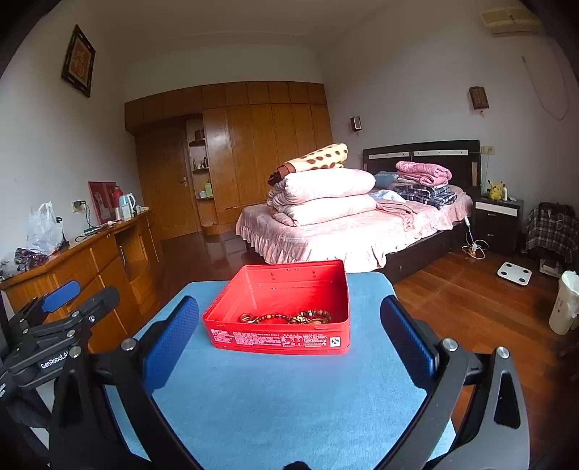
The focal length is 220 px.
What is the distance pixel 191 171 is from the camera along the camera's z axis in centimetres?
331.6

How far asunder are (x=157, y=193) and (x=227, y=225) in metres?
1.473

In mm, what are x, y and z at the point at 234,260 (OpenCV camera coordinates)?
(-599, 248, 2332)

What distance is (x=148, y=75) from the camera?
2366 millimetres

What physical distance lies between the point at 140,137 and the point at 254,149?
2167mm

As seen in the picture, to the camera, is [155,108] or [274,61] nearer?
[155,108]

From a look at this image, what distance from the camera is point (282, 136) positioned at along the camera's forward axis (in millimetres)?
3522

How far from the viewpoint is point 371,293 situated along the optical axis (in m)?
0.464

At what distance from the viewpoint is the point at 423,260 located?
143.2cm

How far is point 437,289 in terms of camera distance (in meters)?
1.204

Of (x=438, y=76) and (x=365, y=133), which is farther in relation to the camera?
(x=365, y=133)

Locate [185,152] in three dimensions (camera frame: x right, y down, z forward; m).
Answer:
(-1.851, -1.499, 3.408)

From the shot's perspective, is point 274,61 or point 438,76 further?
point 274,61

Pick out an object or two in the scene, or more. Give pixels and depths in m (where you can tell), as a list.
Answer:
- wooden floor (470, 300): 0.975 m
- white bin (565, 307)
- red tin box (282, 338): 0.318 m
- blue mat (275, 398): 0.245 m

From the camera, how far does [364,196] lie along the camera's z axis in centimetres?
146.1

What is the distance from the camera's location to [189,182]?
3.565 m

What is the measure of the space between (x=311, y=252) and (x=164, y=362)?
1.010m

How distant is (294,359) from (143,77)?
4255mm
